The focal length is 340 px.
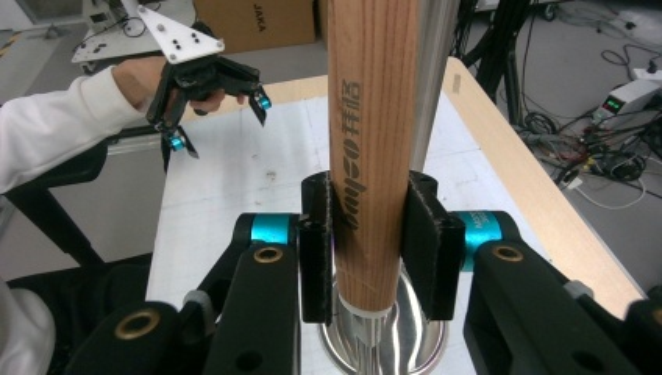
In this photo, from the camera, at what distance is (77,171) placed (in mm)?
535

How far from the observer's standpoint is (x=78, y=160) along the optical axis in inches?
21.28

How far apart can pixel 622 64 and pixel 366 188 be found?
2.229 metres

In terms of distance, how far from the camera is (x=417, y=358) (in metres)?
0.354

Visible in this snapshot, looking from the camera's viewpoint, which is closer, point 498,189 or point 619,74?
point 498,189

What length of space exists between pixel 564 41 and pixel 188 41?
215.4cm

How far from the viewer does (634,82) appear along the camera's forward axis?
1.355 metres

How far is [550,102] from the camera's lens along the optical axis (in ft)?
5.076

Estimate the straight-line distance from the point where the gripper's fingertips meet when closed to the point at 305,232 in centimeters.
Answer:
4.0

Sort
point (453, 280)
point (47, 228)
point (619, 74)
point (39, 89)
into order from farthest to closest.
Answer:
point (39, 89) > point (619, 74) > point (47, 228) > point (453, 280)

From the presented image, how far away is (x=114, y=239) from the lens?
123.1 cm

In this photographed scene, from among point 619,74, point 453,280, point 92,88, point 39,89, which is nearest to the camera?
point 453,280

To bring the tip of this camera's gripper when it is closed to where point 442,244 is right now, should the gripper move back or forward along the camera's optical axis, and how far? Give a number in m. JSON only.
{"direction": "back", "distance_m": 0.039}

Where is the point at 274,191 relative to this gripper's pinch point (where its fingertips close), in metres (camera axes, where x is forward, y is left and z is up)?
(0.401, 0.095, 0.000)

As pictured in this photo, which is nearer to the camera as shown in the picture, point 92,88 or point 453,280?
point 453,280

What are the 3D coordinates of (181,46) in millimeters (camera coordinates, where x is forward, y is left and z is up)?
(368, 163, 153)

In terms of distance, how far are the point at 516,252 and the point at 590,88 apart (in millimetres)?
1985

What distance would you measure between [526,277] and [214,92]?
47.4 centimetres

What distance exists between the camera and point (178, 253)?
0.456 m

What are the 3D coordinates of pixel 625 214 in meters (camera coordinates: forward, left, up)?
(1.159, -1.013, -0.097)

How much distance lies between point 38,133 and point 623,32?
2.551 meters

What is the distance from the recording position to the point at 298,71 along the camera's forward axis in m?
1.816

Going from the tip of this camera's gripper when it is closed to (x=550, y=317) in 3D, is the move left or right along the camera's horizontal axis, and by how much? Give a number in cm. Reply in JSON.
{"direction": "right", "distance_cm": 2.5}

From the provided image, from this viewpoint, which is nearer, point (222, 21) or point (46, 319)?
point (46, 319)

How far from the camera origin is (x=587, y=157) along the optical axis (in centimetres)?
128.8

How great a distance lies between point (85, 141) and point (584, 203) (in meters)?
1.448

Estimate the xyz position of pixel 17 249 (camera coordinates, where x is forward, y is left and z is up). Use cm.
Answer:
(128.5, 119.3, -23.8)
